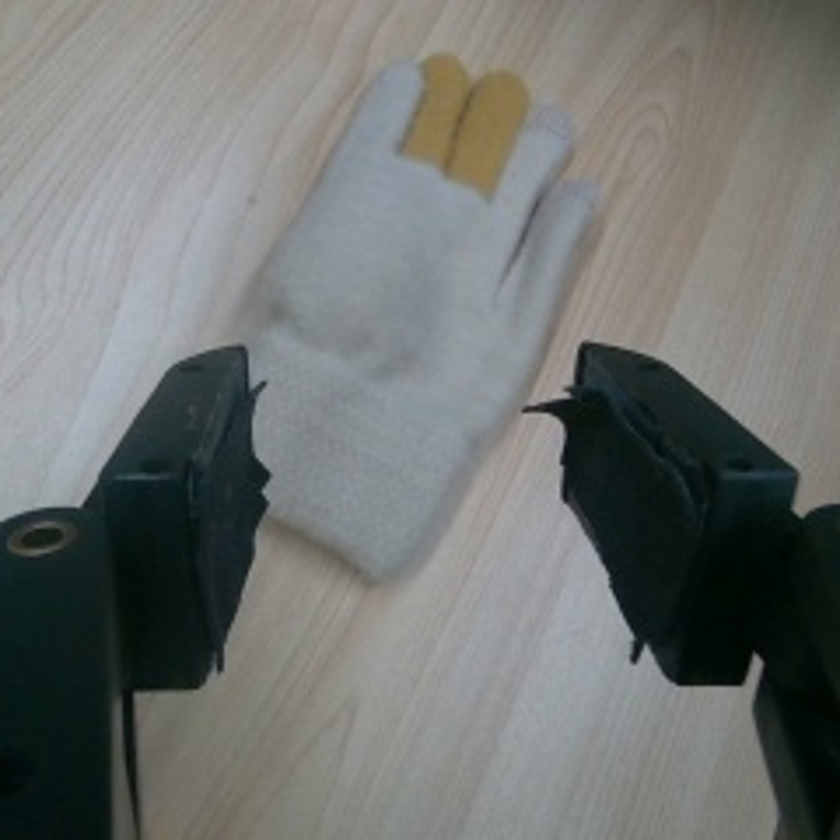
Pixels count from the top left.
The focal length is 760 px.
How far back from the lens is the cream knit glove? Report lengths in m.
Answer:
around 0.243 metres
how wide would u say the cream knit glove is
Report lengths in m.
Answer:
around 0.091 metres
